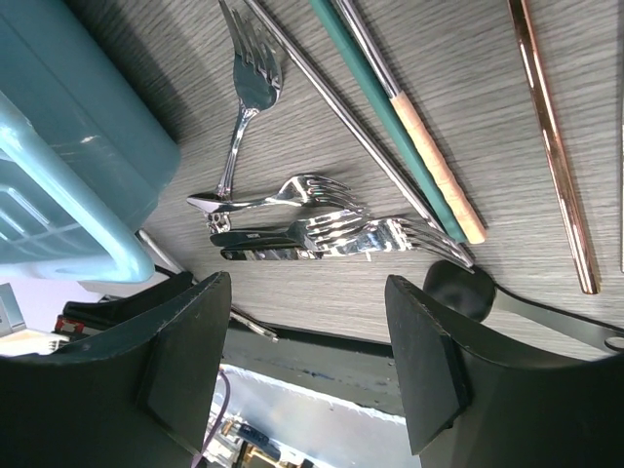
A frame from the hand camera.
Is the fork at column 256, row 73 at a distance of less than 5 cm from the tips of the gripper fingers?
no
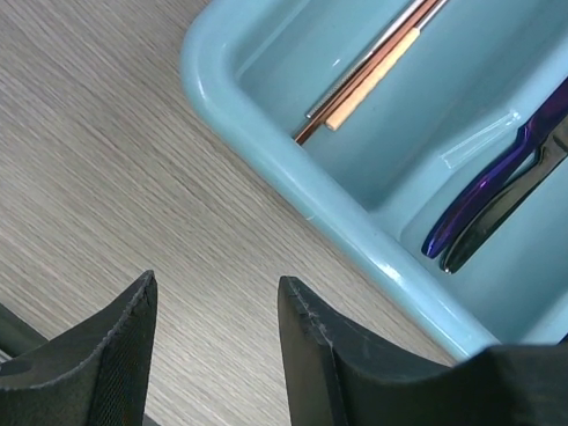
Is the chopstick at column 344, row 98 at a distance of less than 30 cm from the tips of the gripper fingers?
yes
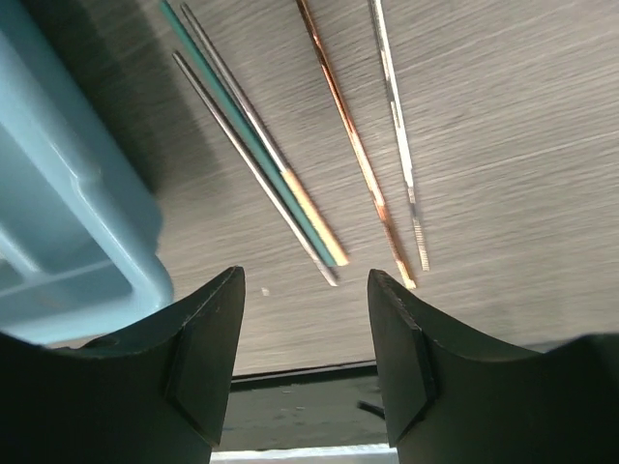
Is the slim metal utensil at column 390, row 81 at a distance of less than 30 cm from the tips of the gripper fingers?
yes
